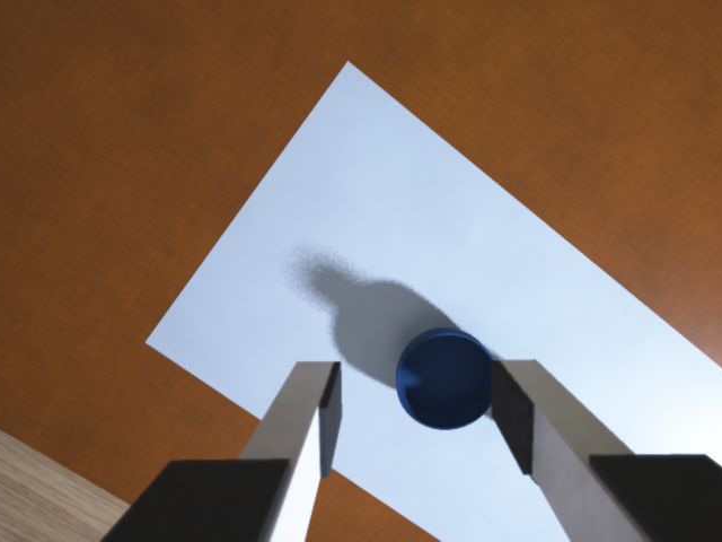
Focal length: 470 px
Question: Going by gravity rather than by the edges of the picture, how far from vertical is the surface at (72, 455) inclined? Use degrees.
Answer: 90°.

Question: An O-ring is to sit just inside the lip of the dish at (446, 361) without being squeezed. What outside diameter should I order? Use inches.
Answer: 2.9 in.

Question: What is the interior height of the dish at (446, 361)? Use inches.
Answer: 1.0 in.

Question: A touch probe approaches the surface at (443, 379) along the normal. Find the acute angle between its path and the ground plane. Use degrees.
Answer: 90°.

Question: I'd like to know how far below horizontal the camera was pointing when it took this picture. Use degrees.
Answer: 80°.

